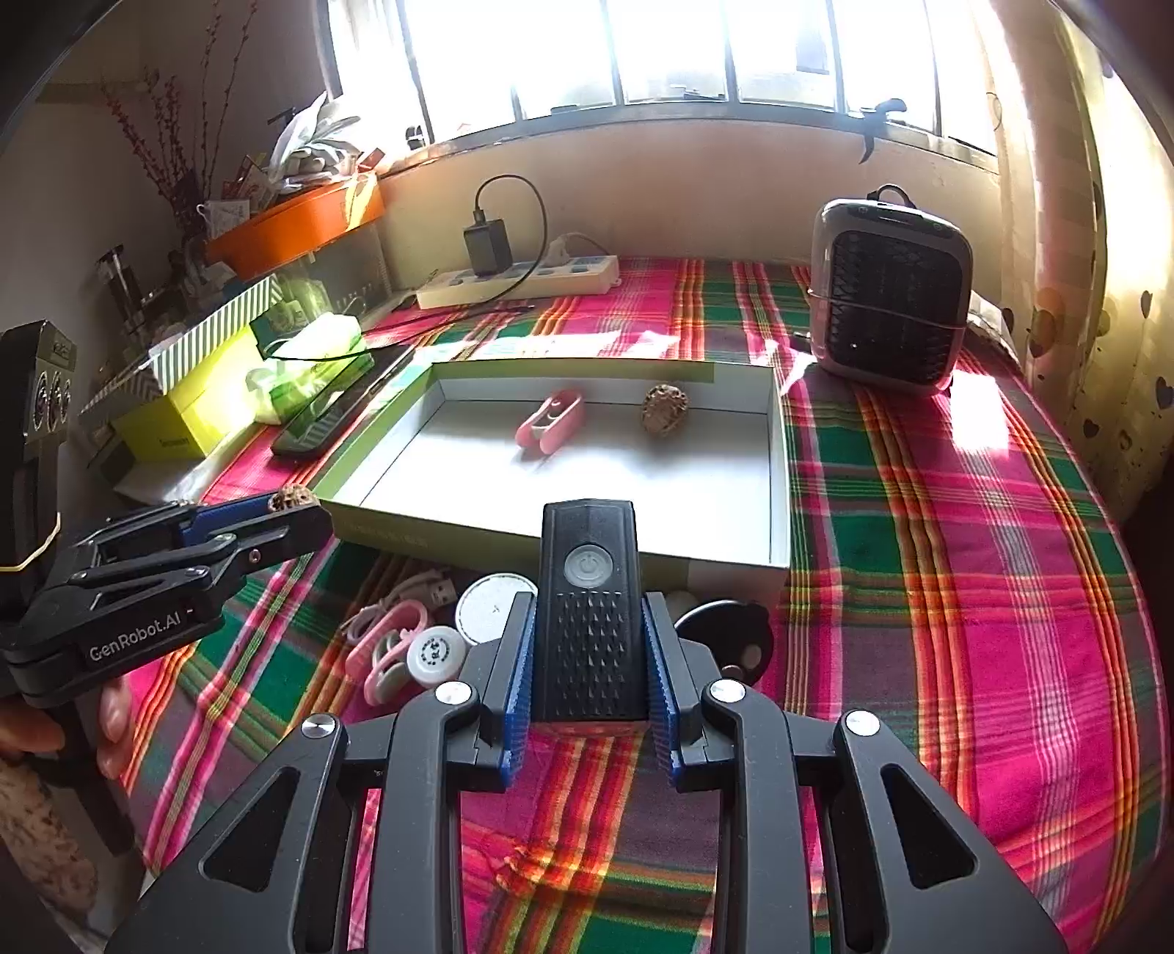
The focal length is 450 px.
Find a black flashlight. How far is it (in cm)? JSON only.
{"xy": [588, 609], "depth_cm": 10.9}
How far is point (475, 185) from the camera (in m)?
0.512
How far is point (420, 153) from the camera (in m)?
0.496
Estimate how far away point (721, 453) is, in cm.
24.7
